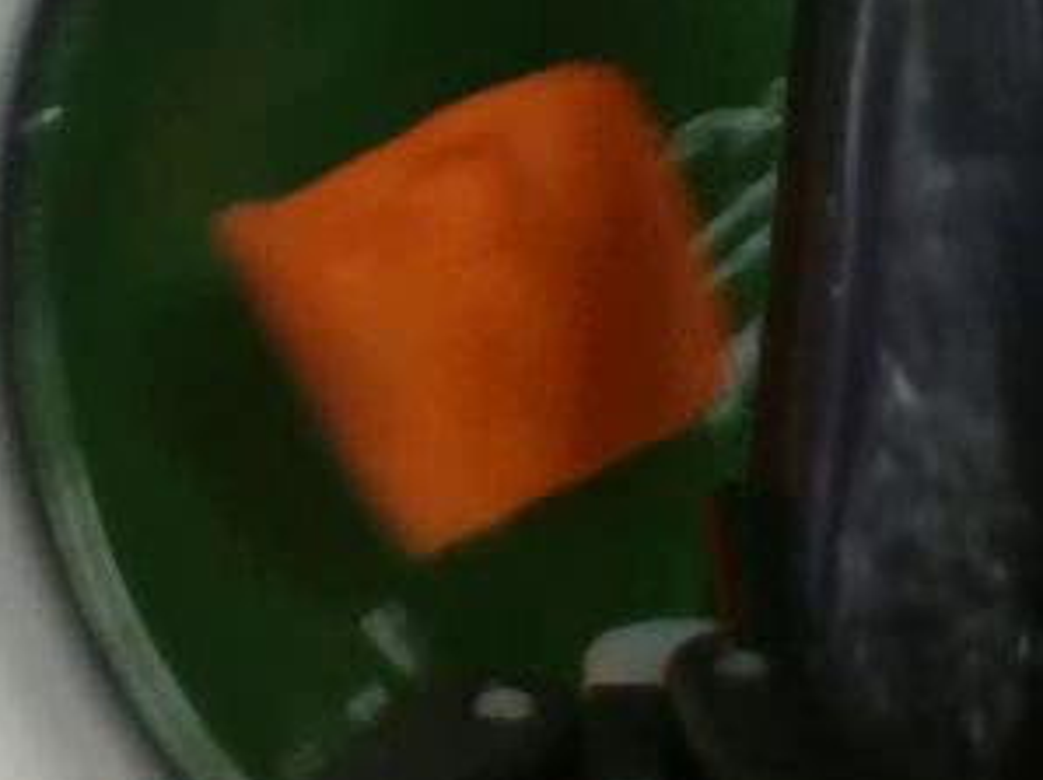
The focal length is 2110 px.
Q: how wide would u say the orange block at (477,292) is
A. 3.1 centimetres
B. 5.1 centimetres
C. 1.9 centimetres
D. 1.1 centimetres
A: B
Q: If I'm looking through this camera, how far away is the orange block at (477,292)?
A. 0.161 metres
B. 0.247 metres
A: B
